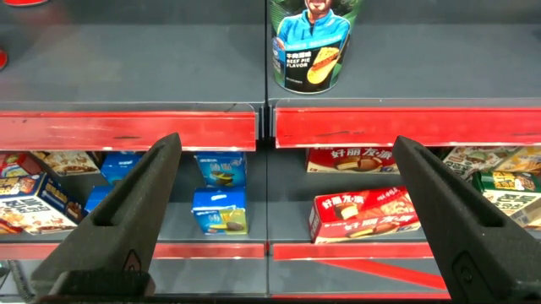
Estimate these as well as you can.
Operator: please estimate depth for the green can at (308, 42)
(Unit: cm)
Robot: Its depth is about 21.2 cm.
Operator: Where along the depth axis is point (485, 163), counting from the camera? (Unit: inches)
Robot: The depth is 19.0 in.
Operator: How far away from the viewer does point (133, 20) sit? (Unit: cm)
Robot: Maybe 34.7 cm.
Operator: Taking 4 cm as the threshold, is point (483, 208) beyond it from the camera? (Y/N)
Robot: Y
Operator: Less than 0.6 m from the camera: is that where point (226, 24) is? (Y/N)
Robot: Y
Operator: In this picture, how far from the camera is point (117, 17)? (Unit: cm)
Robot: It's about 35.3 cm away.
